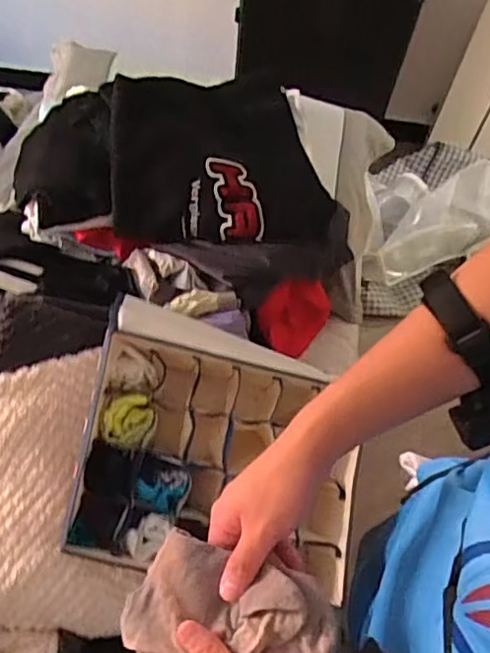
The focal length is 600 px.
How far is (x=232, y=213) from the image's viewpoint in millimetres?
941

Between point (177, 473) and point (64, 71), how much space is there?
2.769 feet

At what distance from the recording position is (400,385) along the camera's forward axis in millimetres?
428

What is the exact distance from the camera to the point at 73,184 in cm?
93.5

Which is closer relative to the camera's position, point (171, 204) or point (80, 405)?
point (80, 405)

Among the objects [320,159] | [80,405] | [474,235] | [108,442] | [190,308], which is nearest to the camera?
[108,442]

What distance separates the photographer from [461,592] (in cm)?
31.8

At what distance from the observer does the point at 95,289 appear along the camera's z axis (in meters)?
0.96

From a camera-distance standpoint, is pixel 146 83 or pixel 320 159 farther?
pixel 320 159

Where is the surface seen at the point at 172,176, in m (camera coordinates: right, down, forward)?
(-0.114, -0.234, 0.940)

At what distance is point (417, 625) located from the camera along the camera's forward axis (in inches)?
16.04

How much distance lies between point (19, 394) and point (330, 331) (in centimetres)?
58.2

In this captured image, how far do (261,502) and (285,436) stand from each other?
5.5 centimetres

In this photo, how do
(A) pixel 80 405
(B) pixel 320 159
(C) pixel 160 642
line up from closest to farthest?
(C) pixel 160 642 → (A) pixel 80 405 → (B) pixel 320 159

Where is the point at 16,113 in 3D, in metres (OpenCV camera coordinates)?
(-0.524, -0.486, 1.368)

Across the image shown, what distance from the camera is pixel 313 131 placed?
43.74 inches

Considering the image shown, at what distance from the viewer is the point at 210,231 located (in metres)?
0.95

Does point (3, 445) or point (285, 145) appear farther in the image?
point (285, 145)

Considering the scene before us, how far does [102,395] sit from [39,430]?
0.374 ft

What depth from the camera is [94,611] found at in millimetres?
693

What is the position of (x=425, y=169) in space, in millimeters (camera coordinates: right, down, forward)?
(574, -501, 1975)

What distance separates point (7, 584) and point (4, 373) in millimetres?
245

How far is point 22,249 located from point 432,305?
714 millimetres
